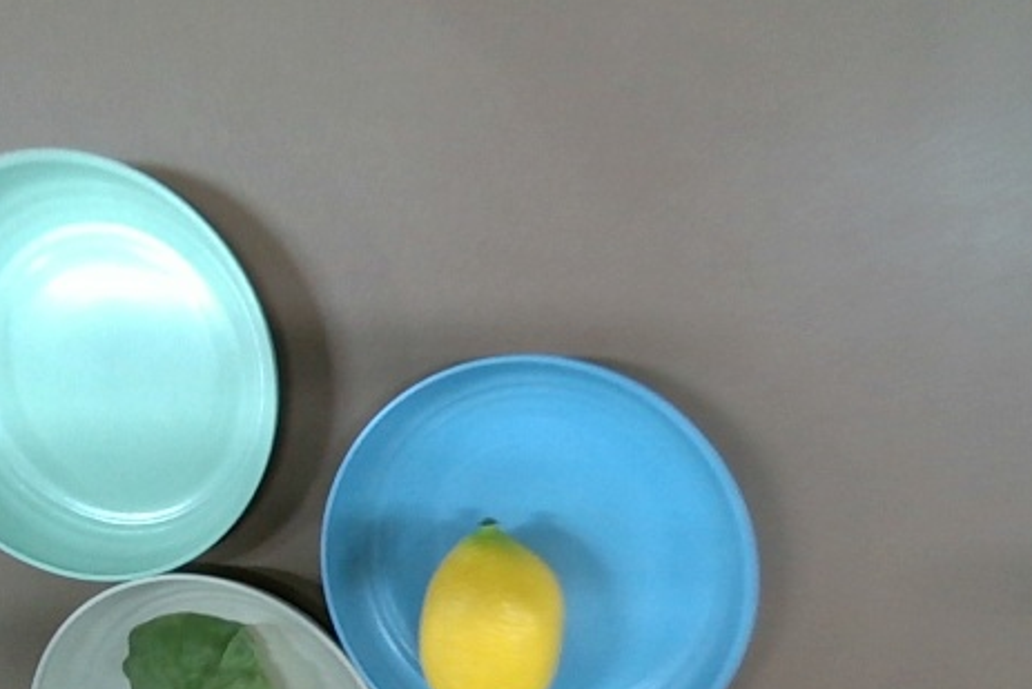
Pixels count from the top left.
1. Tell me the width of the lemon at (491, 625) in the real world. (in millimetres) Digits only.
69
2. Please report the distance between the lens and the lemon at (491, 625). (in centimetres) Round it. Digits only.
35
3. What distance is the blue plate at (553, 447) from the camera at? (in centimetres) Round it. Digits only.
39
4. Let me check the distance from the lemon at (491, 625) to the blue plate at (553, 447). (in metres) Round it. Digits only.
0.09
